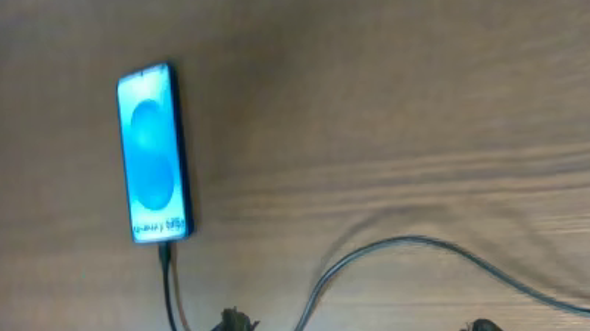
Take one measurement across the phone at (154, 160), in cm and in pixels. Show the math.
Physical span ≈ 16.1 cm
Opposite edges: (144, 67), (163, 240)
Span in pixels = √((163 - 144)² + (240 - 67)²) = 174 px
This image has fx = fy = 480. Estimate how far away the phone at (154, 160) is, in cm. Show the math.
Distance from the camera = focal length · physical span / span in pixels = 480 · 16.1 / 174 = 44.4 cm
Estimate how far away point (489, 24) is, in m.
0.317
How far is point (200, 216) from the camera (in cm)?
42.4
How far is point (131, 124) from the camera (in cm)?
45.1
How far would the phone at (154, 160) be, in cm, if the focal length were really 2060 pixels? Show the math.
Distance from the camera = focal length · physical span / span in pixels = 2060 · 16.1 / 174 = 190.6 cm
